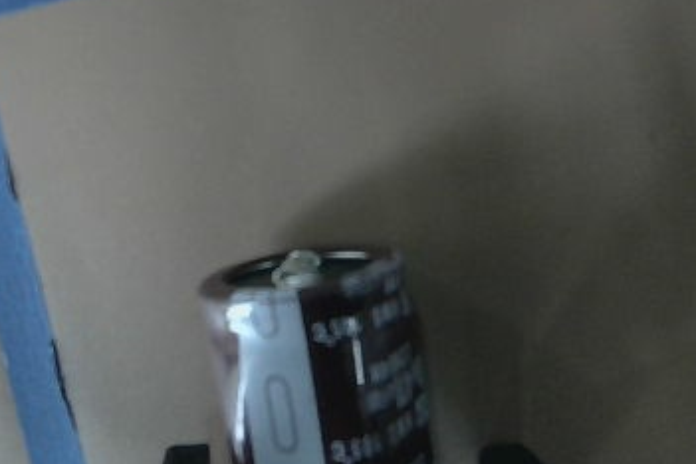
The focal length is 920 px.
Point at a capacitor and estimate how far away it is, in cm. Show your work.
Position in the image: (316, 328)
Edge pixels: (235, 463), (430, 428)
Span in pixels = sqrt((430 - 235)^2 + (463 - 428)^2) = 198 px
Real span: about 2.8 cm
Distance = focal length * real span / span in pixels = 920 * 2.8 / 198 = 13.0 cm
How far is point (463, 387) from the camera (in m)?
0.148
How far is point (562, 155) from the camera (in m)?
0.141
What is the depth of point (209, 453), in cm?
15.2
